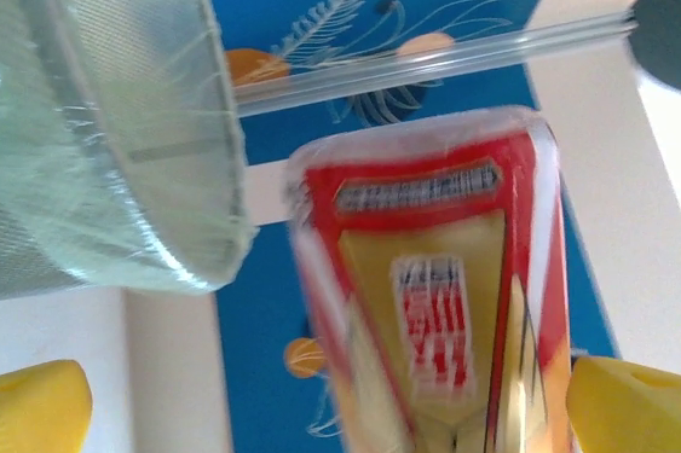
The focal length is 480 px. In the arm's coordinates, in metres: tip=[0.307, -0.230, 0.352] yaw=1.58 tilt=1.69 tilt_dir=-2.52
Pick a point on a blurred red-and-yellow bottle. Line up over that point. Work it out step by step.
Blurred red-and-yellow bottle: pixel (438, 305)
Where the gripper would land: (326, 383)
Offset right in the picture ~ -0.010 m (measured parallel to the ground, though from here the point appears right of the landing spot)
Offset up in the picture ~ -0.003 m
Picture right, in the arm's axes = (cos(yaw), sin(yaw)) = (cos(1.58), sin(1.58)) = (-0.009, 1.000)
Picture up, in the arm's axes = (-sin(yaw), cos(yaw)) = (-1.000, -0.009)
Move = offset right * picture right + offset up * picture up = -0.010 * (-0.009, 1.000) + (-0.003) * (-1.000, -0.009) = (0.003, -0.010) m
Goal = tip + move = (0.307, -0.230) + (0.003, -0.010) = (0.310, -0.240) m
Length of the move = sqrt(0.003**2 + (-0.010)**2) = 0.010 m
Lined up before the move (within 0.02 m)? 0.010 < 0.02, so yes
